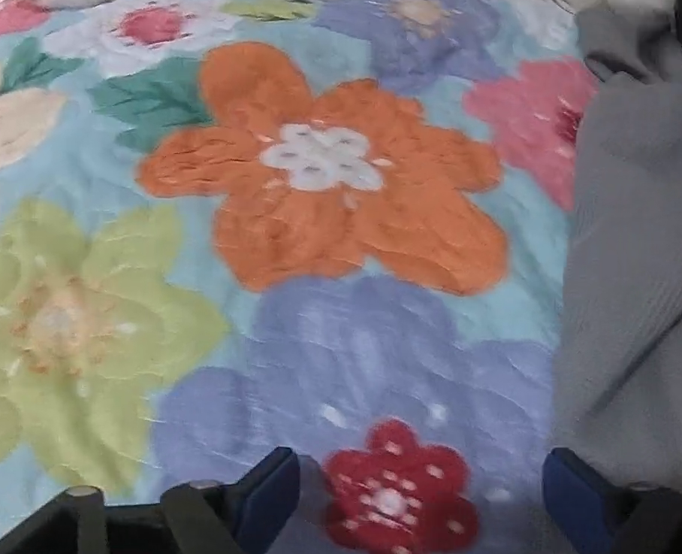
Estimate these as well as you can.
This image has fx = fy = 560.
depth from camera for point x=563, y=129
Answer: I'd estimate 317mm.
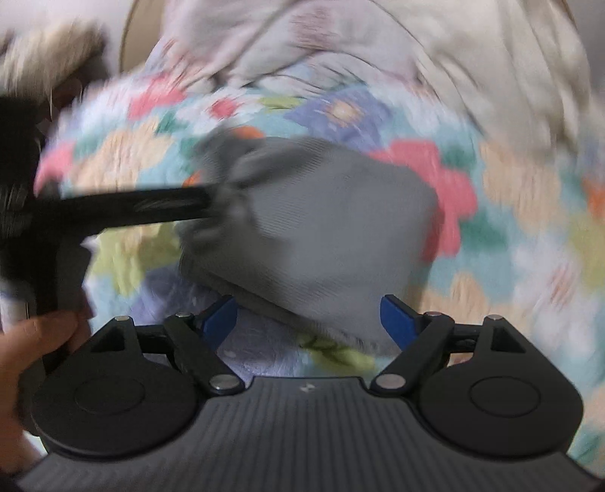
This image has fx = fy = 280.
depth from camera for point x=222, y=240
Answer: I'd estimate 220mm.
